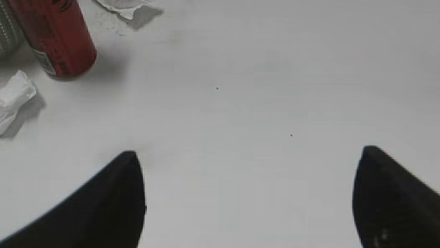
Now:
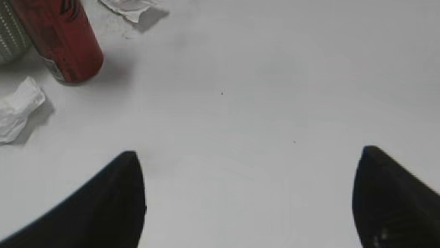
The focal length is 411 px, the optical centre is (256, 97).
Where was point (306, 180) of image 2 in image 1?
[303, 174]
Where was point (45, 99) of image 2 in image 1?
[36, 93]
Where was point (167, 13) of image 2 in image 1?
[161, 11]
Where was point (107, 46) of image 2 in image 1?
[100, 42]
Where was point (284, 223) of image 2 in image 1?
[280, 217]
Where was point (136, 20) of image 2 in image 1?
[130, 17]
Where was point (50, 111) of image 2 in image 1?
[41, 105]
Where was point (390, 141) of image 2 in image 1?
[389, 135]
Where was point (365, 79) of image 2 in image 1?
[362, 75]
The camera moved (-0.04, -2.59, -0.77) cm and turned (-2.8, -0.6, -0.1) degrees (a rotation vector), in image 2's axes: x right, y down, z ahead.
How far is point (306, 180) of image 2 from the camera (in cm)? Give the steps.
In image 1: (303, 174)
Lens distortion: small
Corrected for the turn = (303, 174) rotated by (2.8, 0.6, 0.1) degrees = (307, 154)
Disparity in y = 154 - 180 = -26 px
Pixels from centre = 154 - 97 = 57 px
Depth = (focal length · move down - pixels from centre · move ahead) / disparity = (411 · (-2.59) - 57 · (-0.77)) / (-26) = (-1064.49 - (-43.89)) / (-26) = -1020.6 / (-26) = 39.3 cm
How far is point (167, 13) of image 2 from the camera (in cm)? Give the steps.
In image 1: (161, 11)
Lens distortion: small
Corrected for the turn = (161, 11) rotated by (2.8, 0.6, 0.1) degrees = (165, -10)
Disparity in y = -10 - 13 = -23 px
Pixels from centre = -10 - 97 = -107 px
Depth = (focal length · move down - pixels from centre · move ahead) / disparity = (411 · (-2.59) - (-107) · (-0.77)) / (-23) = (-1064.49 - 82.39) / (-23) = -1146.88 / (-23) = 49.9 cm
